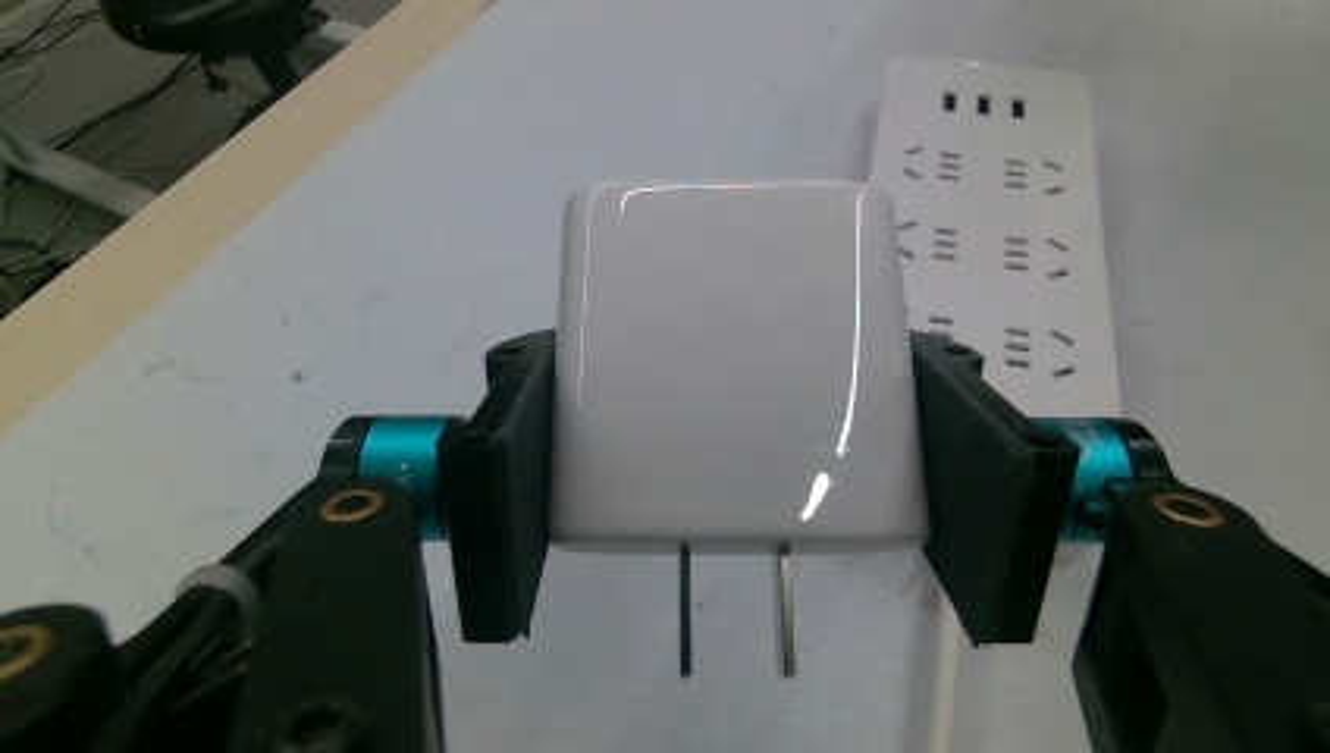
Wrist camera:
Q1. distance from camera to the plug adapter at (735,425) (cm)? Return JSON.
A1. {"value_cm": 9}

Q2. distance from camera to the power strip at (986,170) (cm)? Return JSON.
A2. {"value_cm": 27}

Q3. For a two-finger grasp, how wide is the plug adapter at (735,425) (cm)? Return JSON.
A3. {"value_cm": 5}

